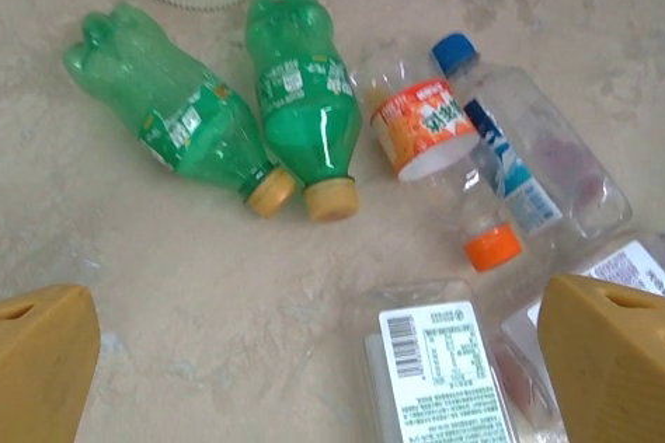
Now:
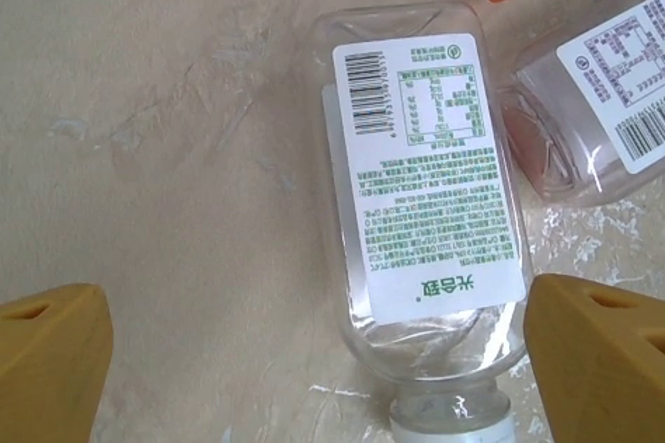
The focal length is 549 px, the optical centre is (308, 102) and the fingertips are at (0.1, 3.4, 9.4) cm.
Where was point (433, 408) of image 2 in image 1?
out of view
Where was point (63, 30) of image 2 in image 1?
[179, 292]
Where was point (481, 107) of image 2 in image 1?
[481, 355]
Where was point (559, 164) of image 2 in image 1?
[540, 398]
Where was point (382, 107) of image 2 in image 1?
[414, 356]
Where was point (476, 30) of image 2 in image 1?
[470, 296]
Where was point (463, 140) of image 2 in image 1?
[471, 381]
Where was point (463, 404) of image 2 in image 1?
out of view
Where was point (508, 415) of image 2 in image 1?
out of view
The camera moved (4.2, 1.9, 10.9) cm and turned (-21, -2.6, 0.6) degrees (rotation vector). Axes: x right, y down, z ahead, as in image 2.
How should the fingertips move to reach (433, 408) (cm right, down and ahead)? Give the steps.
Same point in image 1: out of view, so can't triangulate
Depth by eye ≈ 17.8 cm
Right of the camera = (x − centre x) × depth ÷ focal length = (433 − 308) × 17.8 ÷ 549 = 4.1 cm
Down from the camera = (y − centre y) × depth ÷ focal length = (408 − 102) × 17.8 ÷ 549 = 9.9 cm
From the fingertips = (right, down, depth) − fingertips = (4.1, 9.9, 17.8) − (0.1, 3.4, 9.4) = (4.0, 6.5, 8.4) cm
Is that point where the fingertips would close? no
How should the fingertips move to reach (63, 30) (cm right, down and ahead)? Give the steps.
Same point in image 1: (179, 292)
Lens distortion: small
Corrected for the turn = (179, 292) rotated by (21, 2.6, -0.6) degrees = (212, 84)
Parallax in x = 212 − 63 = 149 px
Pixels from centre = 212 − 308 = -96 px
Depth = (focal length × move right − pixels from centre × move ahead) ÷ parallax = (549 × 4.2 − (-96) × 10.9) ÷ 149 = (2305.8 − (-1046.4)) ÷ 149 = 3352.2 ÷ 149 = 22.5 cm
Right of the camera = (x − centre x) × depth ÷ focal length = (63 − 308) × 22.5 ÷ 549 = -10.0 cm
Down from the camera = (y − centre y) × depth ÷ focal length = (30 − 102) × 22.5 ÷ 549 = -3.0 cm
From the fingertips = (right, down, depth) − fingertips = (-10.0, -3.0, 22.5) − (0.1, 3.4, 9.4) = (-10.1, -6.4, 13.1) cm
Is that point where the fingertips would close? no
